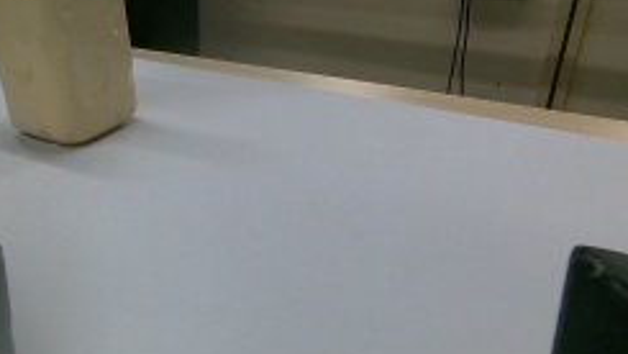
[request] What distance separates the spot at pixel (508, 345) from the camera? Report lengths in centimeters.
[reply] It's roughly 23.0cm from the lens.
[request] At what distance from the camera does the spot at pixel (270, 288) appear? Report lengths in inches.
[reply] Close to 10.1in.
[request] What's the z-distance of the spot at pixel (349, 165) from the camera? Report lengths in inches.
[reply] I'd estimate 14.7in.
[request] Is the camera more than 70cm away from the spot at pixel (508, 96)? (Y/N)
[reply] Y
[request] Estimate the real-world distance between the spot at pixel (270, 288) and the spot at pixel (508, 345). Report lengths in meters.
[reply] It's about 0.102m.
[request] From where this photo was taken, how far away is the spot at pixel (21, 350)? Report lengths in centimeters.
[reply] Approximately 21.1cm.
